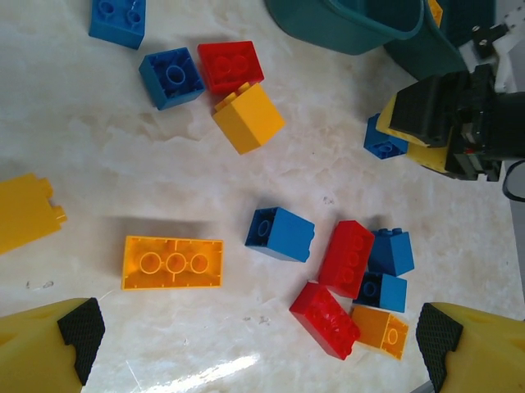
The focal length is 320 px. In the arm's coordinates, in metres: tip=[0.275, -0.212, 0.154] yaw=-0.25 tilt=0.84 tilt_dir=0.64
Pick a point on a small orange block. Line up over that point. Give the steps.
Small orange block: at (157, 262)
Spot straight below the gripper: (143, 283)
Gap right in the image ≈ 0.008 m
Gap up in the image ≈ 0.012 m
Image right, in the arm's axes = (cos(yaw), sin(yaw)) = (cos(-0.25), sin(-0.25)) = (0.969, -0.247)
Image up, in the arm's axes = (-sin(yaw), cos(yaw)) = (0.247, 0.969)
Move = gap right × image right + gap up × image up = 0.008 × (0.969, -0.247) + 0.012 × (0.247, 0.969) = (0.011, 0.010) m
New position = tip + move = (0.275, -0.212) + (0.011, 0.010) = (0.286, -0.202) m
Length of the move = √(0.011² + 0.010²) = 0.015 m
Already lined up (within 0.02 m)? 0.015 < 0.02, so yes
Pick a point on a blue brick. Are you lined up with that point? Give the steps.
Blue brick: at (280, 233)
Spot straight below the gripper: (143, 283)
Gap right in the image ≈ 0.093 m
Gap up in the image ≈ 0.033 m
Image right, in the arm's axes = (cos(yaw), sin(yaw)) = (cos(-0.25), sin(-0.25)) = (0.969, -0.247)
Image up, in the arm's axes = (-sin(yaw), cos(yaw)) = (0.247, 0.969)
Move = gap right × image right + gap up × image up = 0.093 × (0.969, -0.247) + 0.033 × (0.247, 0.969) = (0.098, 0.009) m
New position = tip + move = (0.275, -0.212) + (0.098, 0.009) = (0.373, -0.203) m
Length of the move = √(0.098² + 0.009²) = 0.098 m
Lined up (within 0.02 m)? 0.098 ≥ 0.02, so no
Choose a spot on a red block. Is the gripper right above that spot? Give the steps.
Red block: at (316, 309)
Spot straight below the gripper: (143, 283)
Gap right in the image ≈ 0.140 m
Gap up in the image ≈ -0.027 m
Image right, in the arm's axes = (cos(yaw), sin(yaw)) = (cos(-0.25), sin(-0.25)) = (0.969, -0.247)
Image up, in the arm's axes = (-sin(yaw), cos(yaw)) = (0.247, 0.969)
Move = gap right × image right + gap up × image up = 0.140 × (0.969, -0.247) + (-0.027) × (0.247, 0.969) = (0.129, -0.061) m
New position = tip + move = (0.275, -0.212) + (0.129, -0.061) = (0.404, -0.273) m
Length of the move = √(0.129² + (-0.061)²) = 0.143 m
Lined up (within 0.02 m)? 0.143 ≥ 0.02, so no
